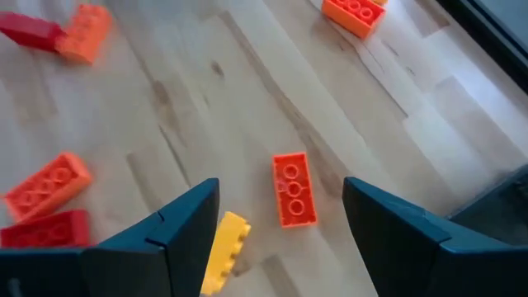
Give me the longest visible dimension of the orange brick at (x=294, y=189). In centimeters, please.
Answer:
close to 6 cm
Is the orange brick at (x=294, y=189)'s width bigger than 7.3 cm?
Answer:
Nope
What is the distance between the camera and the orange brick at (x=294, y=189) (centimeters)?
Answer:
Roughly 24 cm.
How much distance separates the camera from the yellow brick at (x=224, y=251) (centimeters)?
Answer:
I'd estimate 22 cm.
